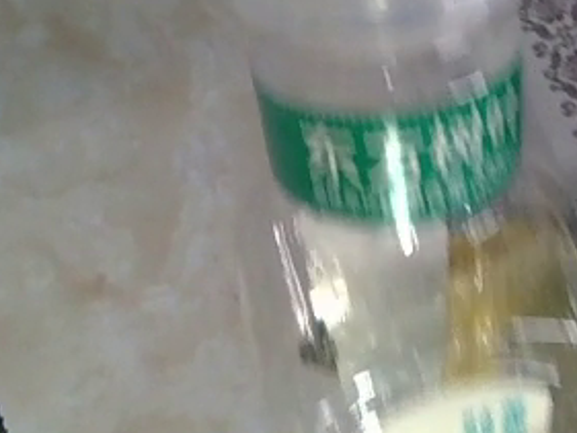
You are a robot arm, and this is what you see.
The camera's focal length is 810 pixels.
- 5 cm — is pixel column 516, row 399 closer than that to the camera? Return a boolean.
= False
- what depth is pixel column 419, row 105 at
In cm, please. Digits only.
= 10.0
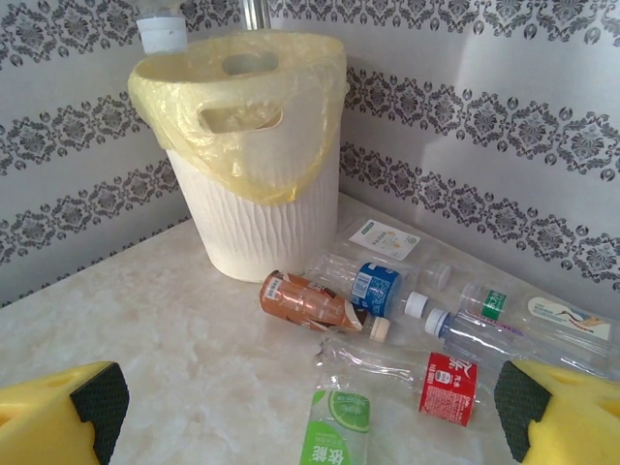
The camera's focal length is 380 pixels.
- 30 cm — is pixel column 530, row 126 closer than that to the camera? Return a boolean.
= False
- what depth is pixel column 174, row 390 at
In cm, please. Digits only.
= 44.1
